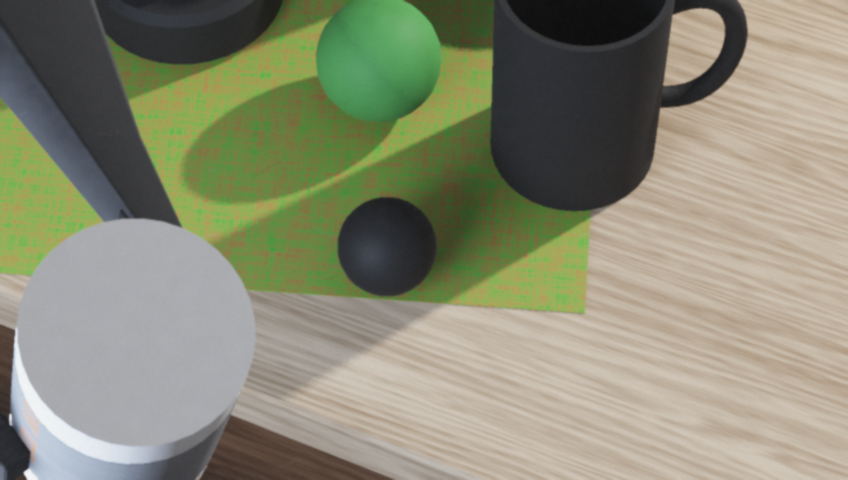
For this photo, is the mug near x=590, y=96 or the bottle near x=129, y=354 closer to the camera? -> The bottle
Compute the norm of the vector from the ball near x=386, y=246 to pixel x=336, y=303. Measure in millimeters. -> Approximately 46 mm
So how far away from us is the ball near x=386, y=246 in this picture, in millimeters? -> Approximately 915 mm
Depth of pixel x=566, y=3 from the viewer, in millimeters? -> Approximately 963 mm
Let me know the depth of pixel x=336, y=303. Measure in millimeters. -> Approximately 947 mm
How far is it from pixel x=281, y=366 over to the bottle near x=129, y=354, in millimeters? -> Approximately 495 mm
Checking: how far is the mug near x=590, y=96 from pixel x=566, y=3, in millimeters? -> Approximately 76 mm
